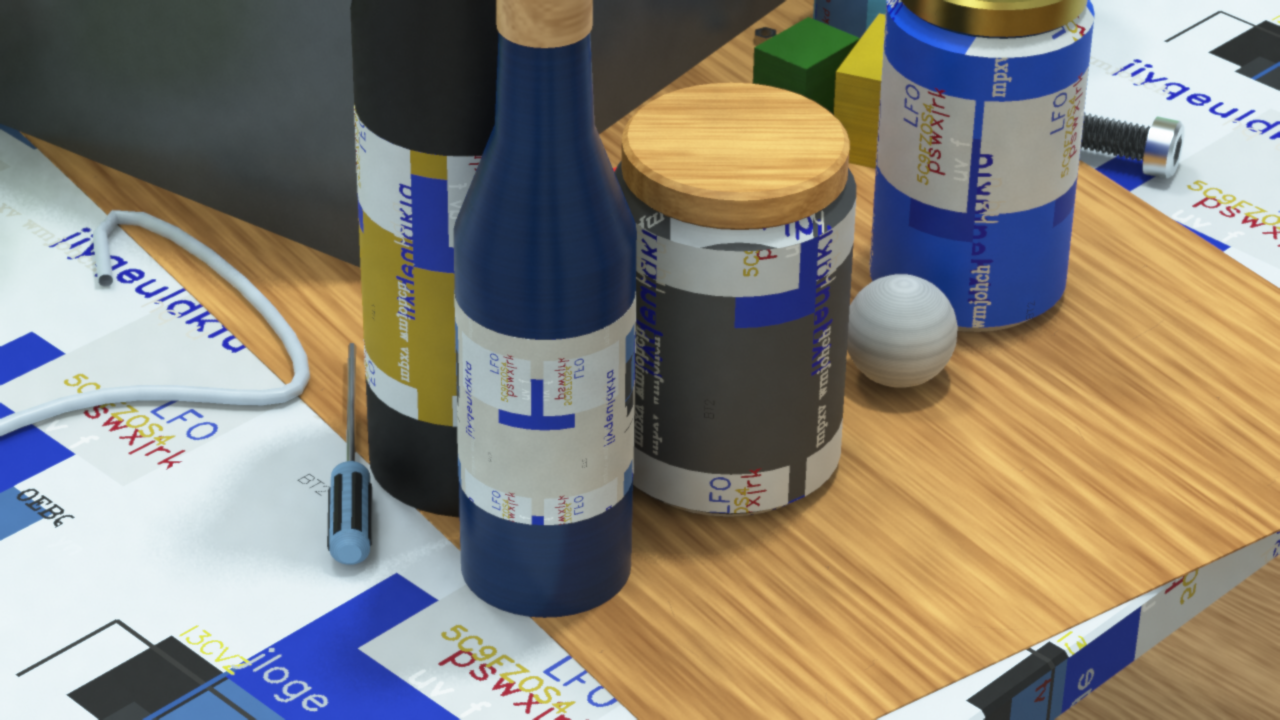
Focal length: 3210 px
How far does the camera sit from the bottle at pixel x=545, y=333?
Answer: Maybe 103.6cm.
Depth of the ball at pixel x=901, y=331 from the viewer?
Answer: Close to 119.2cm.
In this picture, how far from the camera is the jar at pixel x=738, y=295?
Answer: 109.0cm, roughly.
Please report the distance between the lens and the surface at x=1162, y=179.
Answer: I'd estimate 135.1cm.
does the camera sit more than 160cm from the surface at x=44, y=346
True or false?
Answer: False
